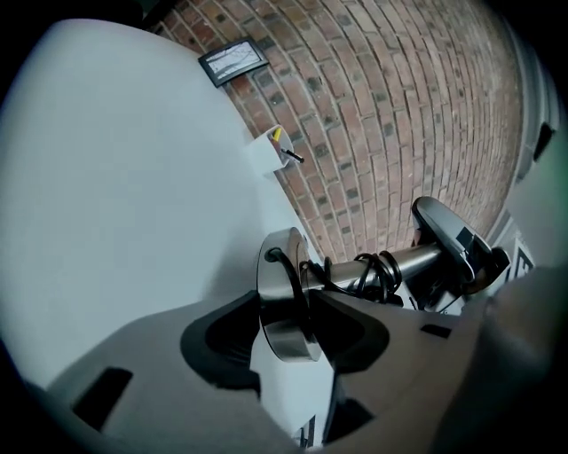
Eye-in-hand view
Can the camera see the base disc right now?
yes
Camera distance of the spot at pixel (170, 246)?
approximately 97 millimetres
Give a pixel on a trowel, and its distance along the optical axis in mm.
I don't see any trowel in this image.
